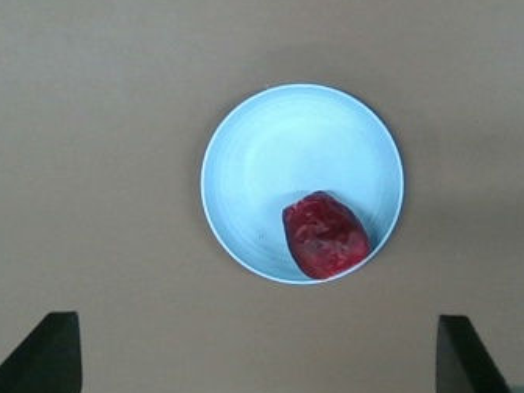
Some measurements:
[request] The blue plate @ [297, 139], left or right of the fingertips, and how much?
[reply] To line the gripper up with the blue plate @ [297, 139], it needs to move 0.4 in to the right.
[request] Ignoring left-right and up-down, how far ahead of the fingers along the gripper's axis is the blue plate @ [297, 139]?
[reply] Looking down the gripper's axis, the fingertips are behind the blue plate @ [297, 139] by 17.6 in.
